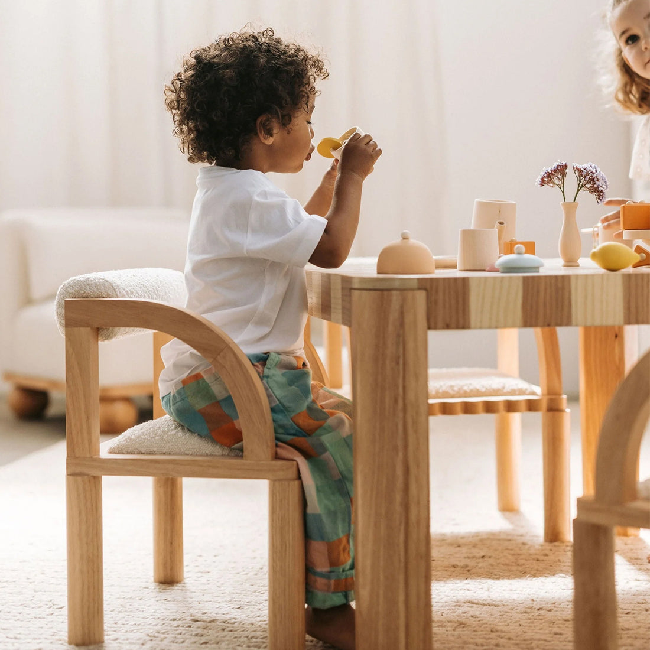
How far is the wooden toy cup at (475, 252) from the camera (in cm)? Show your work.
Edges: (477, 229), (477, 271)
Real span ~ 5.9 cm
Apparent span = 271 - 229 = 42 px
Focal length ~ 1940 px
Depth = focal length * real span / apparent span = 1940 * 5.9 / 42 = 272.5 cm
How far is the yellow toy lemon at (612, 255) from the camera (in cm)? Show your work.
Edges: (590, 256), (640, 256)
Real span ~ 6.6 cm
Apparent span = 640 - 590 = 50 px
Depth = focal length * real span / apparent span = 1940 * 6.6 / 50 = 256.1 cm
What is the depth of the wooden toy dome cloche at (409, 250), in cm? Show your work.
Edges: (377, 260), (434, 260)
Real span ~ 7.6 cm
Apparent span = 434 - 377 = 57 px
Depth = focal length * real span / apparent span = 1940 * 7.6 / 57 = 258.7 cm
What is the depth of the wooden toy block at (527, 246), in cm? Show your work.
Edges: (503, 247), (535, 247)
Real span ~ 4.7 cm
Apparent span = 535 - 503 = 32 px
Depth = focal length * real span / apparent span = 1940 * 4.7 / 32 = 284.9 cm
